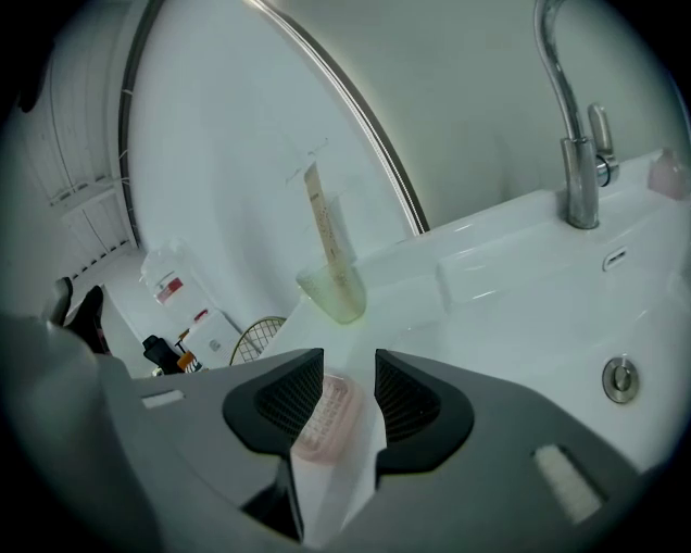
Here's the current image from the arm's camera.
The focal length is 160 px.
Range to pixel (428, 262)? Report lengths in inches.
8.8 in
In this picture, how far from the camera is pixel (318, 143)? Report lengths in inches.
8.7 in
At what distance from the camera does pixel (413, 127) appear? Report lengths in inches.
10.0 in
Report the depth value at pixel (225, 151). Report lengths in inches.
11.1 in
Quick one: depth of pixel (347, 352)? Report lengths in inches.
8.1 in
Estimate the camera's range to pixel (359, 211). Report lengths in inches.
10.3 in
How far are pixel (359, 211) and pixel (413, 127) from each other? Report lengths in inches.
9.2 in
